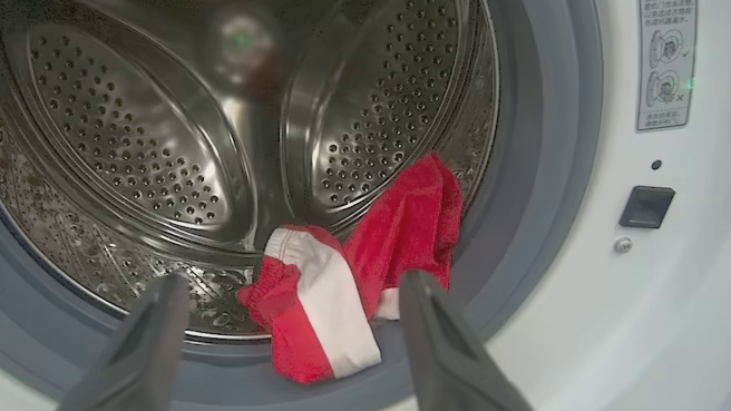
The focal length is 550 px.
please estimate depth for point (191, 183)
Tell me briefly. It's roughly 62.5 cm from the lens.
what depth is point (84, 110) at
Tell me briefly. Maybe 57.1 cm.
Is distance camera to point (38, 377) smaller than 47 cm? yes
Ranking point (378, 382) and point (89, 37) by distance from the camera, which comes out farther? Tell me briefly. My answer is point (89, 37).
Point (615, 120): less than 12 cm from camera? no
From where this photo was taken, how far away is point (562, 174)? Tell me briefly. It's about 27.3 cm away.
